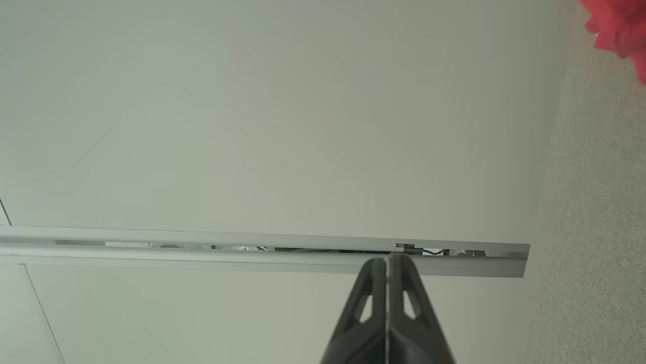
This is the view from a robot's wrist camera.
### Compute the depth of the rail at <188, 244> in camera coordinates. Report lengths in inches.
Approximately 31.3 inches.

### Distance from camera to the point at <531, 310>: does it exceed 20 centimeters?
Yes.

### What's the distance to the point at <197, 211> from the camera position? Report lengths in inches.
Approximately 30.5 inches.

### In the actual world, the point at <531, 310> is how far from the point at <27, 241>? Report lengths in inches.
Approximately 35.7 inches.

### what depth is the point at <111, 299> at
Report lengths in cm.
Approximately 85.5 centimeters.

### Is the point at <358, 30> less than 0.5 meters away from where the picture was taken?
No.

